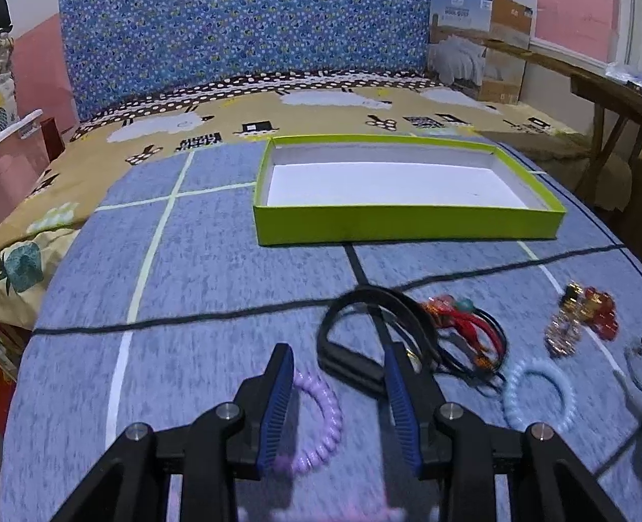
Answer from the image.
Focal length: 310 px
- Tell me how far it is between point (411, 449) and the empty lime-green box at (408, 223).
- About 0.177 meters.
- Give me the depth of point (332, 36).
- About 1.126 meters.
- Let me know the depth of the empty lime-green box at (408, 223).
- About 0.223 meters.
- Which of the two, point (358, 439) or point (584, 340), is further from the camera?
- Point (584, 340).
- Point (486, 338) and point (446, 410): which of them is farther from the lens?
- Point (486, 338).
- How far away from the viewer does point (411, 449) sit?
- About 0.069 meters.
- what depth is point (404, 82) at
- About 1.189 meters.
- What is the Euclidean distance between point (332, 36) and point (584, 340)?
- About 1.441 meters.
